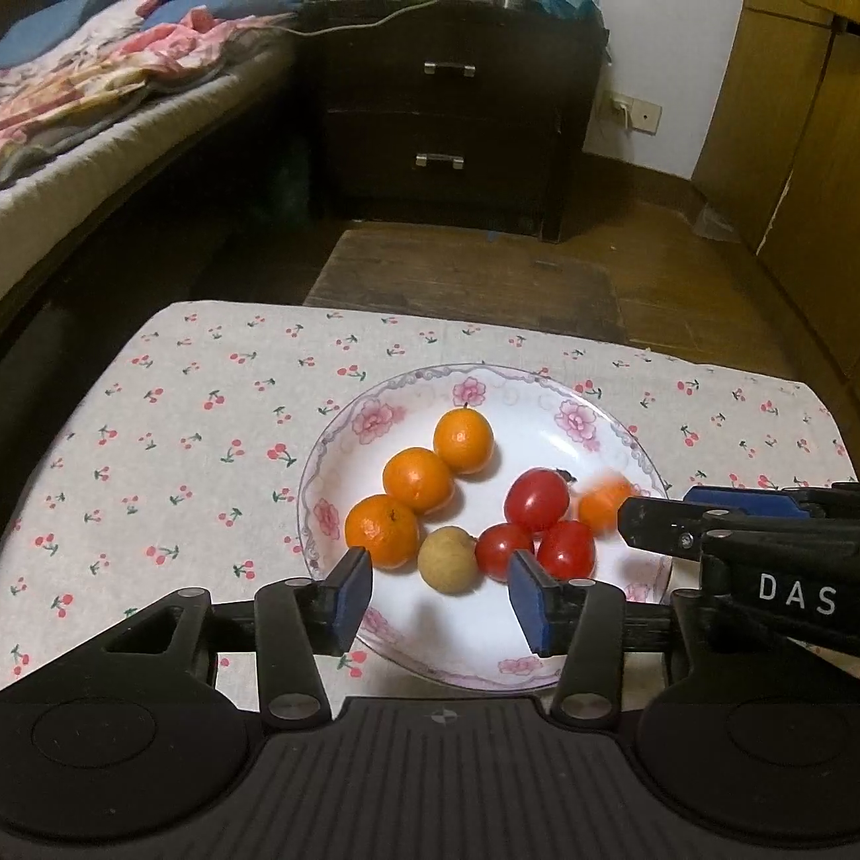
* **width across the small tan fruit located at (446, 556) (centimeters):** 2.6
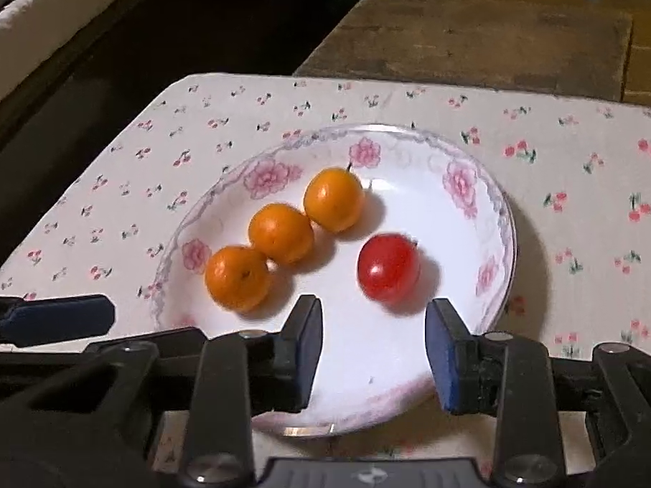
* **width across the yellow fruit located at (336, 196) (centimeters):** 3.2
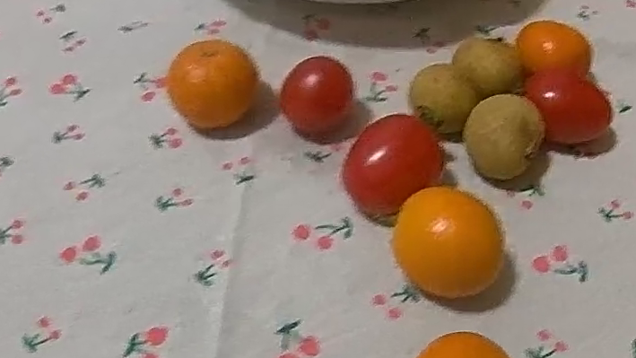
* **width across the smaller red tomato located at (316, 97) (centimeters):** 2.7
